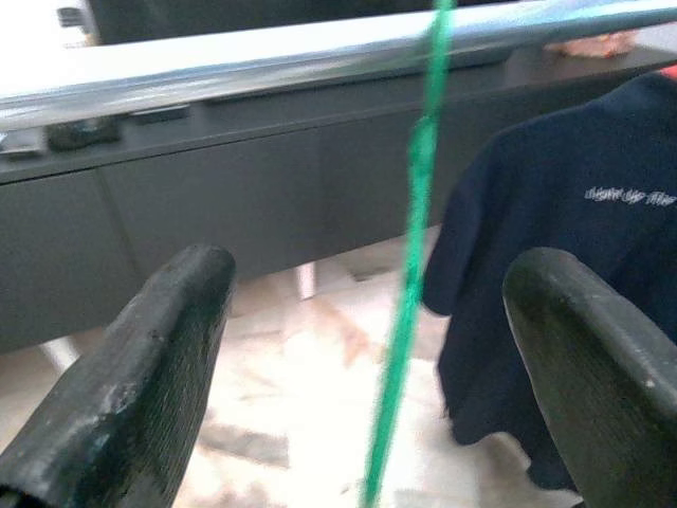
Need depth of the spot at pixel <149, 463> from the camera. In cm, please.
6.1 centimetres
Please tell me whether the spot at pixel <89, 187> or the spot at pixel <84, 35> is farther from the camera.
the spot at pixel <84, 35>
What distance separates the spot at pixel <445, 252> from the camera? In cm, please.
53.4 centimetres
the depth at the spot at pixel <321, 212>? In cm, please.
88.3 centimetres
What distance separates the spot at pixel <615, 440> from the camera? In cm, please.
6.5 centimetres
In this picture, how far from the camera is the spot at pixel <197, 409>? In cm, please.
7.6 centimetres
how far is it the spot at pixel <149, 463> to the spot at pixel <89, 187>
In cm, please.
70.2 centimetres
